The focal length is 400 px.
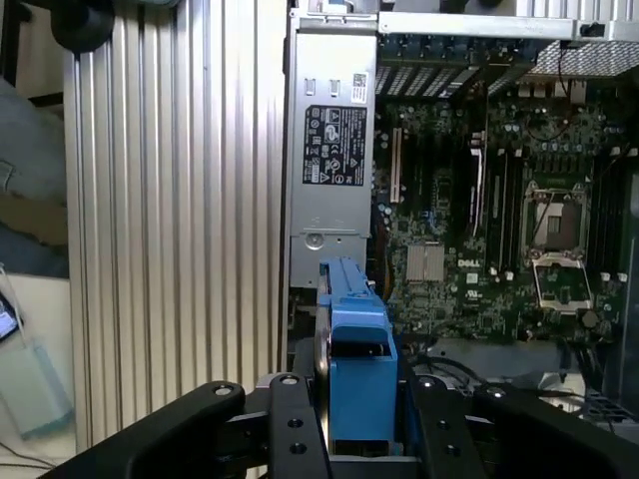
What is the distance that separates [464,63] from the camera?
1.176 feet

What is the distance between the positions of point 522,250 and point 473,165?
0.144m

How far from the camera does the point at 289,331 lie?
35.6cm

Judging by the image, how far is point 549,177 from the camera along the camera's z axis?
46.9cm

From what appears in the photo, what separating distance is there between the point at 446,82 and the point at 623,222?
0.921ft

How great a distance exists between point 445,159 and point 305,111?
21.9 centimetres

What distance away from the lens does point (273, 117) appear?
48.3cm

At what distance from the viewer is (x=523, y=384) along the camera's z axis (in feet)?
1.391

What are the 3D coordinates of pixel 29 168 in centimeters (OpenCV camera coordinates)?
(-49.3, -12.9, 66.1)

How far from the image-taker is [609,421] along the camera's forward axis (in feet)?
1.359

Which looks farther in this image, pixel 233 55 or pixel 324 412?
pixel 233 55

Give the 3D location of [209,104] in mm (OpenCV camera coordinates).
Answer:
(-136, -172, 482)

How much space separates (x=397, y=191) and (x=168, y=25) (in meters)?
0.343

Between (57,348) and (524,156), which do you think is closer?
(524,156)

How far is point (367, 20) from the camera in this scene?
0.313 m

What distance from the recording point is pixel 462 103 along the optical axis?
1.460ft

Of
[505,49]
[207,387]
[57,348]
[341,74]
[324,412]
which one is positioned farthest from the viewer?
[57,348]

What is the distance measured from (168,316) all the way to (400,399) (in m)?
0.439

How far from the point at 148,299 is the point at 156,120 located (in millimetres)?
226

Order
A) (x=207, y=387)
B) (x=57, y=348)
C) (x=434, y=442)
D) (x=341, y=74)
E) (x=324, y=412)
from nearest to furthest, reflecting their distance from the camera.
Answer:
1. (x=434, y=442)
2. (x=207, y=387)
3. (x=324, y=412)
4. (x=341, y=74)
5. (x=57, y=348)

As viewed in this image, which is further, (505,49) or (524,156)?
(524,156)

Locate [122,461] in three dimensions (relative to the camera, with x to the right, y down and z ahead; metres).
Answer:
(-0.040, 0.044, 0.080)

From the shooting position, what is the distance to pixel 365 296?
0.154 m
